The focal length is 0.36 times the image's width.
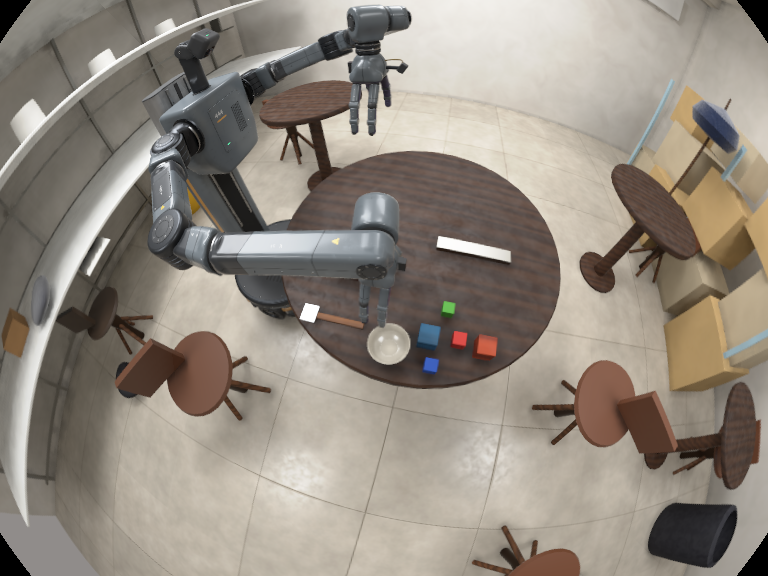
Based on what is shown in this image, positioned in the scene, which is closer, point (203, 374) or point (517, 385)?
point (203, 374)

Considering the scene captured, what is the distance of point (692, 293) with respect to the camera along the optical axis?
44.97 inches

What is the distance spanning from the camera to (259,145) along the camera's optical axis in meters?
2.548

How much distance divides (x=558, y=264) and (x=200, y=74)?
1315 mm

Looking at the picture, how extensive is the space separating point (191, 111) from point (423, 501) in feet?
6.009

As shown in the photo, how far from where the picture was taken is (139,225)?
211.8 centimetres

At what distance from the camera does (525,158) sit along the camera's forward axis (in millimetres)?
2283

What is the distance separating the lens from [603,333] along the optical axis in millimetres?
1430

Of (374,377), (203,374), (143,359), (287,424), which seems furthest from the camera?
(287,424)

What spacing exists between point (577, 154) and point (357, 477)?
3.700 meters

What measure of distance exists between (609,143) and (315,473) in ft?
16.047

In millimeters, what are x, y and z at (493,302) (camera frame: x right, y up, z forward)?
(313, -41, 742)

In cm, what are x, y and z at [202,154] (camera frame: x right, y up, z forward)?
(-57.4, 42.2, 66.4)

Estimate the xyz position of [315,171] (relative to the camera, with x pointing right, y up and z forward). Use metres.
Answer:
(-0.605, 1.028, 2.223)

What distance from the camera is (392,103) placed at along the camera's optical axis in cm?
285.3

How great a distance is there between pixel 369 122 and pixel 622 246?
1775mm

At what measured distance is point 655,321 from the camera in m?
1.423

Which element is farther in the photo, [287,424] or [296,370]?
[296,370]

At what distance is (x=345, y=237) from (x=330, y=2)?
147.56 inches

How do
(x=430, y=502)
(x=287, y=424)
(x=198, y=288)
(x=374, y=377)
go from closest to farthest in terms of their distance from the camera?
(x=374, y=377) < (x=430, y=502) < (x=287, y=424) < (x=198, y=288)

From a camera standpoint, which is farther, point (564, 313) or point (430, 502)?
point (564, 313)

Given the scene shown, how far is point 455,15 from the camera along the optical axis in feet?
6.294

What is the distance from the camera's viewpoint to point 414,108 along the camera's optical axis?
2770 mm
